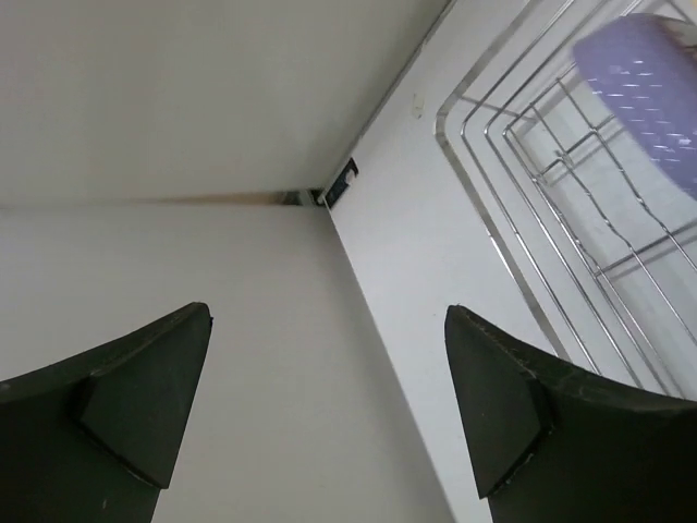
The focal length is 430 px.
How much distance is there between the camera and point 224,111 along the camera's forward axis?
1.785 feet

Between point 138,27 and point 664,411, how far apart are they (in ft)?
1.621

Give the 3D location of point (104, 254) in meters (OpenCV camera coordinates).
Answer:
(-0.326, -0.016, 0.585)

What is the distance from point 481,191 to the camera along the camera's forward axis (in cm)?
49.9

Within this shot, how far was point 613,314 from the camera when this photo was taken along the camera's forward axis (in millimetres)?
393

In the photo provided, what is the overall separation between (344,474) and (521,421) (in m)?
0.584

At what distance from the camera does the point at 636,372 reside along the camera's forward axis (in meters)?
0.383

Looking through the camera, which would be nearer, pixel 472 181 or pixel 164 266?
pixel 472 181

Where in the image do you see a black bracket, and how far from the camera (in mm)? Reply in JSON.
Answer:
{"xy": [340, 183], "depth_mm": 740}

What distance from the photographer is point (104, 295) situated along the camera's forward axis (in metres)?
0.561

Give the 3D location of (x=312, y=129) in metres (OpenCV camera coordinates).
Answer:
(-0.042, -0.204, 0.638)

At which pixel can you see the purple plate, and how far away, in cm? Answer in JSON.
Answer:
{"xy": [643, 92], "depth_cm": 22.3}

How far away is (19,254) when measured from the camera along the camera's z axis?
1.754 feet

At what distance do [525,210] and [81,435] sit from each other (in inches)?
18.08

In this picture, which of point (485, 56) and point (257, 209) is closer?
point (485, 56)

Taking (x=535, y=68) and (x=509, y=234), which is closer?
(x=535, y=68)

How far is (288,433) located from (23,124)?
48.9cm

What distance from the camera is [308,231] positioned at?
0.783m

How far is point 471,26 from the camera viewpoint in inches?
19.08
